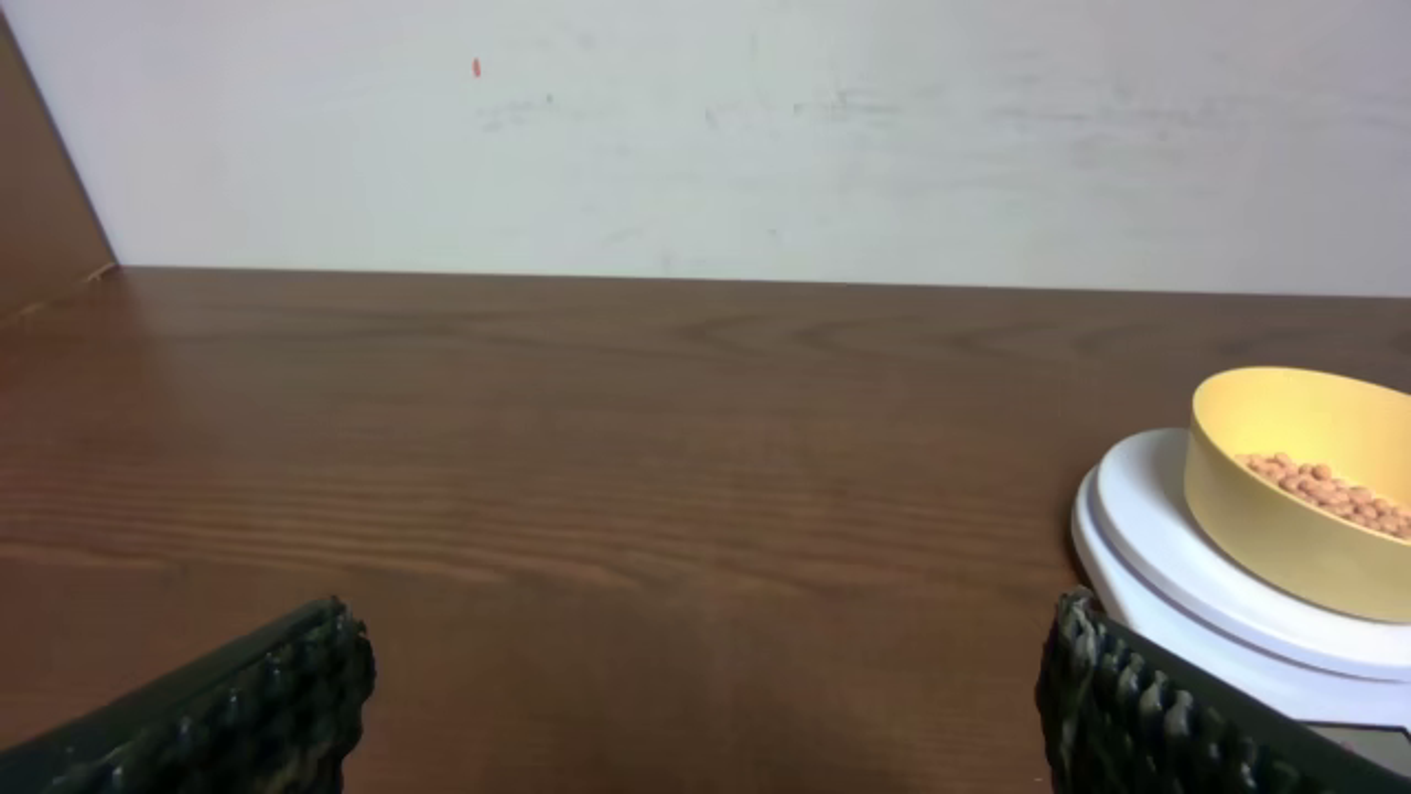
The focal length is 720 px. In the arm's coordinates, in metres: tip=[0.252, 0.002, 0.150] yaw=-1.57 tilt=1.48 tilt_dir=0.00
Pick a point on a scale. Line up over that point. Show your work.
Scale: pixel (1315, 660)
Going straight down, the gripper lands: below the picture
Error right in the picture ≈ 0.220 m
Error up in the picture ≈ 0.106 m
Picture right, in the arm's axes = (cos(yaw), sin(yaw)) = (cos(-1.57), sin(-1.57)) = (0.001, -1.000)
Picture up, in the arm's axes = (-sin(yaw), cos(yaw)) = (1.000, 0.001)
Move = error right × picture right + error up × picture up = 0.220 × (0.001, -1.000) + 0.106 × (1.000, 0.001) = (0.106, -0.220) m
Target = tip + move = (0.252, 0.002) + (0.106, -0.220) = (0.358, -0.218) m
Distance to move = √(0.106² + (-0.220)²) = 0.244 m
Lined up before moving (within 0.02 m)? 0.244 ≥ 0.02, so no
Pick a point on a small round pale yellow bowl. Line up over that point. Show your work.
Small round pale yellow bowl: pixel (1326, 417)
Going straight down, the gripper lands: below the picture
Error right in the picture ≈ 0.275 m
Error up in the picture ≈ 0.202 m
Picture right, in the arm's axes = (cos(yaw), sin(yaw)) = (cos(-1.57), sin(-1.57)) = (0.001, -1.000)
Picture up, in the arm's axes = (-sin(yaw), cos(yaw)) = (1.000, 0.001)
Move = error right × picture right + error up × picture up = 0.275 × (0.001, -1.000) + 0.202 × (1.000, 0.001) = (0.202, -0.275) m
Target = tip + move = (0.252, 0.002) + (0.202, -0.275) = (0.454, -0.273) m
Distance to move = √(0.202² + (-0.275)²) = 0.341 m
Lined up before moving (within 0.02 m)? 0.341 ≥ 0.02, so no
